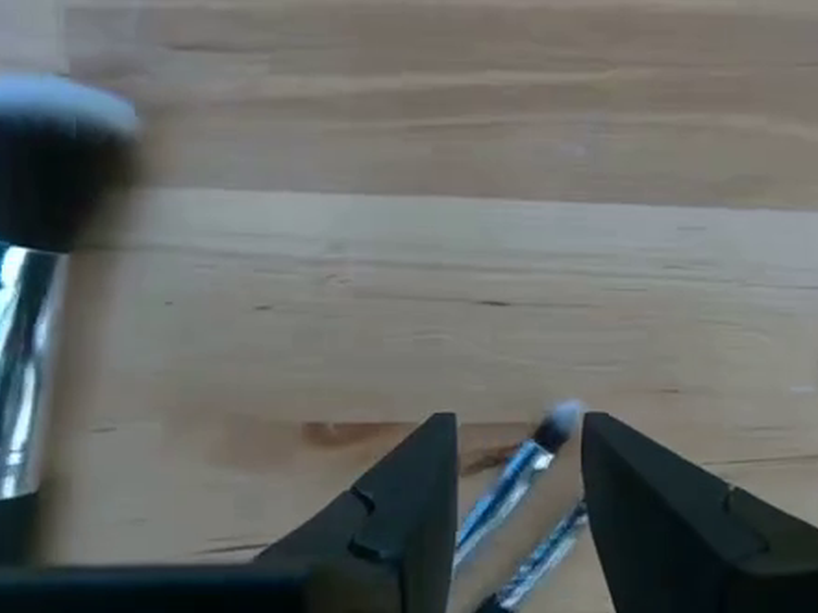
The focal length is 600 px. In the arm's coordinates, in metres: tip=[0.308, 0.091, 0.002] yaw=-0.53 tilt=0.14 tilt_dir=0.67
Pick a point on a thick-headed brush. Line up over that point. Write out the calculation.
Thick-headed brush: at (6, 332)
Going straight down, the gripper lands at: (524, 411)
Offset right in the image ~ -0.091 m
Offset up in the image ~ 0.019 m
Image right, in the arm's axes = (cos(yaw), sin(yaw)) = (cos(-0.53), sin(-0.53)) = (0.863, -0.506)
Image up, in the arm's axes = (-sin(yaw), cos(yaw)) = (0.506, 0.863)
Move = offset right * image right + offset up * image up = -0.091 * (0.863, -0.506) + 0.019 * (0.506, 0.863) = (-0.069, 0.062) m
Goal = tip + move = (0.308, 0.091) + (-0.069, 0.062) = (0.239, 0.153) m
Distance to move = sqrt((-0.069)**2 + 0.062**2) = 0.093 m
Lined up to begin with (within 0.02 m)? 0.093 >= 0.02, so no
